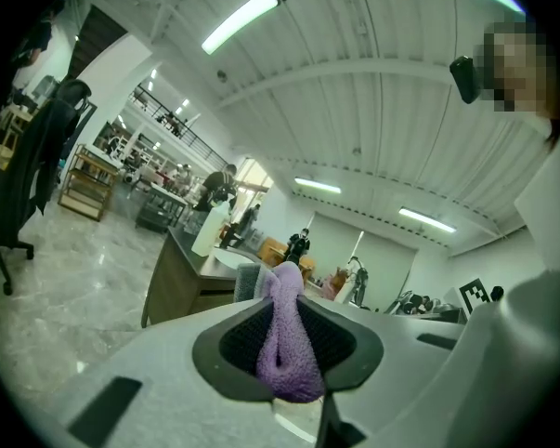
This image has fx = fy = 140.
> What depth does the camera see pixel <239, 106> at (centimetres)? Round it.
Around 240 cm.
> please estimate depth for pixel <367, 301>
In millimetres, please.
Around 3570 mm.
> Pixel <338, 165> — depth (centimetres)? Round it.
Around 279 cm.
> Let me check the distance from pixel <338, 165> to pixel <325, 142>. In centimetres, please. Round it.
Around 64 cm.
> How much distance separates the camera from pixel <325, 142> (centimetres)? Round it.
Around 237 cm.
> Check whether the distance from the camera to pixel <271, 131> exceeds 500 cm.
Nope.
